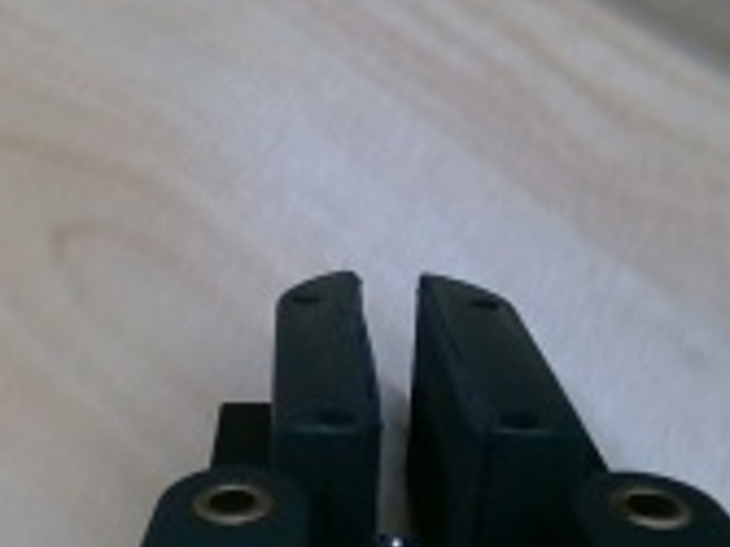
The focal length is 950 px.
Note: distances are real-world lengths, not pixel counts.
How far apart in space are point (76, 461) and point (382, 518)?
0.126ft

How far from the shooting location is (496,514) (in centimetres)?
7.4

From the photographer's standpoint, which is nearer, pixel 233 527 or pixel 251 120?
pixel 233 527

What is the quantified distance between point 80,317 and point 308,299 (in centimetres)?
3.8

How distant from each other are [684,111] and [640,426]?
4.7 cm

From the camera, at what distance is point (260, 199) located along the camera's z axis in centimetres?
12.6

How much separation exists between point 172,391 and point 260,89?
0.046 m

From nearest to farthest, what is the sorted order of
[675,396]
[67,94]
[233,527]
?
[233,527], [675,396], [67,94]

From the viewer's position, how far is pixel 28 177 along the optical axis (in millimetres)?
127

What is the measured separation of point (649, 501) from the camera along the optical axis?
71 mm

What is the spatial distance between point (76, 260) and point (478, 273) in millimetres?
51

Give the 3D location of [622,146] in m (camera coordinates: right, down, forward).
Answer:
(0.034, -0.017, 0.131)

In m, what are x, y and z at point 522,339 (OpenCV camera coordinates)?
(0.014, 0.006, 0.087)

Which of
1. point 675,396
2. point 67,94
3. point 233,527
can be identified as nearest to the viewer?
point 233,527

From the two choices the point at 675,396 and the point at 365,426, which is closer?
the point at 365,426

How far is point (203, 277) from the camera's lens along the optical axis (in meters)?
0.120

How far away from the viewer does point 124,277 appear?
120 millimetres

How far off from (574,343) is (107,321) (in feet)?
0.188

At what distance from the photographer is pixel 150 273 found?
4.72 inches

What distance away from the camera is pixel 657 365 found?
115 millimetres

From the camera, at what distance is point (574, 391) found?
0.113 meters

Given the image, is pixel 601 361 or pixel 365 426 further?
pixel 601 361

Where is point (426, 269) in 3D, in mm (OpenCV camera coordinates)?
(8, 0, 121)
